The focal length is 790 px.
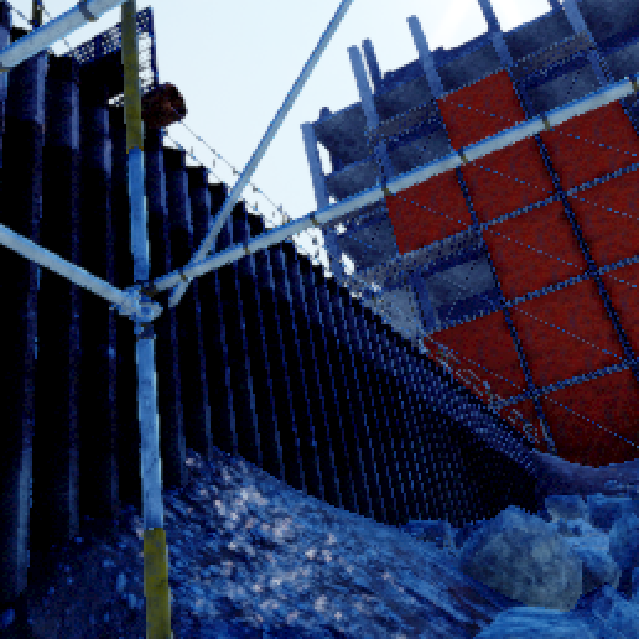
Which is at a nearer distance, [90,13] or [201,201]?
[90,13]

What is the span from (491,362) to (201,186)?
2632 cm

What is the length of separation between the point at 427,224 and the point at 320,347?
88.8ft

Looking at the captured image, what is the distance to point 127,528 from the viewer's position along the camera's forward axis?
6.46 metres

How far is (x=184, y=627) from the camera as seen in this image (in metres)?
5.45

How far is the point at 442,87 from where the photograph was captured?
42.7 m

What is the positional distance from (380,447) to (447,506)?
9.78 feet

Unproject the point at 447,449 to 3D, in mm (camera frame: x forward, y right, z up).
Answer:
(16427, 2484, -2410)

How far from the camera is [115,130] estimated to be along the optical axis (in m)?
8.69

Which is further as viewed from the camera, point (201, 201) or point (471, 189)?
point (471, 189)

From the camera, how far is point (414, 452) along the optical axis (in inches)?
573

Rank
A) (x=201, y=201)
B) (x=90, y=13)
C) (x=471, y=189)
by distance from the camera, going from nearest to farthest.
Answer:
(x=90, y=13) < (x=201, y=201) < (x=471, y=189)

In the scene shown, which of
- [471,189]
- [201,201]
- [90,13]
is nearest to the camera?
[90,13]

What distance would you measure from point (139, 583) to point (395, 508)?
7088mm

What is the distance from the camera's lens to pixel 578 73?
127 ft

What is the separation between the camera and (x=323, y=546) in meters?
7.52

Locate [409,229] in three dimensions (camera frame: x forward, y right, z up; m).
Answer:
(38.41, 4.33, 4.62)

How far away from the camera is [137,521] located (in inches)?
261

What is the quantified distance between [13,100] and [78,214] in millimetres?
1250

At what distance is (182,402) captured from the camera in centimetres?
825

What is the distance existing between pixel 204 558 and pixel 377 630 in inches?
54.9

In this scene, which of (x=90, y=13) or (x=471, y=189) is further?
(x=471, y=189)

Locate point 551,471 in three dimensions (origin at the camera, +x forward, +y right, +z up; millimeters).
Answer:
(23469, 6416, -4012)
